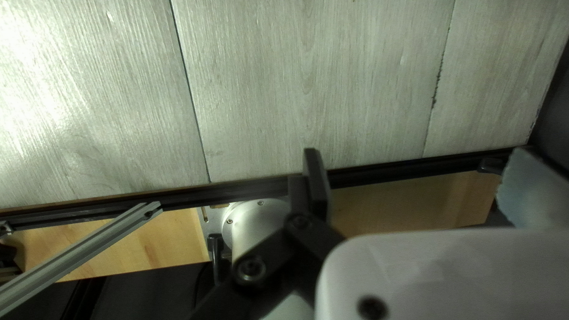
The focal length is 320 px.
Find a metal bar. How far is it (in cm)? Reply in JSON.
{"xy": [32, 281], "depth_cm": 33.5}
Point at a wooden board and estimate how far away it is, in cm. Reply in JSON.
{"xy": [508, 32], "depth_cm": 38.0}
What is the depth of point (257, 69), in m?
0.367
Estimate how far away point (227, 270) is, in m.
0.495
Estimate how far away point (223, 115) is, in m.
0.391
